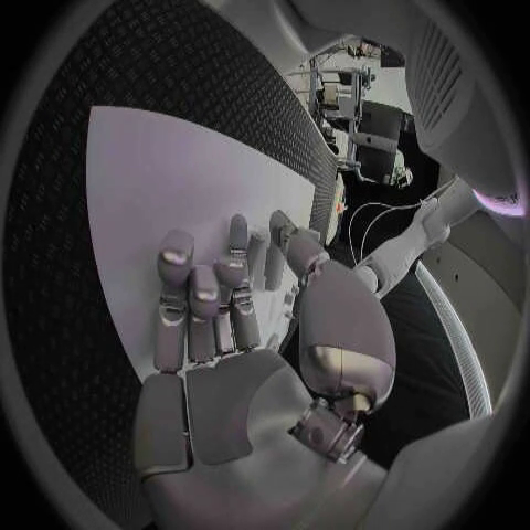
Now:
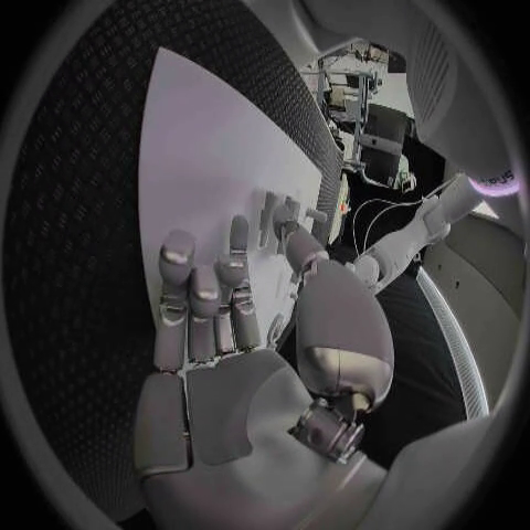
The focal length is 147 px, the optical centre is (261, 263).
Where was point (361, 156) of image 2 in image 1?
[356, 155]
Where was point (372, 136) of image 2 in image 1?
[367, 134]
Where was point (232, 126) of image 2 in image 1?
[204, 166]
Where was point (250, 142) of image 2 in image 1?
[228, 179]
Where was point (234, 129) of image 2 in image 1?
[207, 169]
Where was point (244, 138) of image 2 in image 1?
[221, 176]
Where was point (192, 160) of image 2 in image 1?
[158, 224]
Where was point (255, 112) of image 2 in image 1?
[233, 139]
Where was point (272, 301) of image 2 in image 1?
[266, 326]
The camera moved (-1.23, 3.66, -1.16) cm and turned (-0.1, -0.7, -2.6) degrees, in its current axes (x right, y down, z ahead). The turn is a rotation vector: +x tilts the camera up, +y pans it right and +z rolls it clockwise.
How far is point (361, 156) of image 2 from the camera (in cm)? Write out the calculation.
Same point in image 1: (356, 155)
Lens distortion: too large to triangulate
Depth ≈ 92.7 cm
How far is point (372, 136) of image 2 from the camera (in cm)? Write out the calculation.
Same point in image 1: (367, 134)
Lens distortion: too large to triangulate
Depth ≈ 76.8 cm
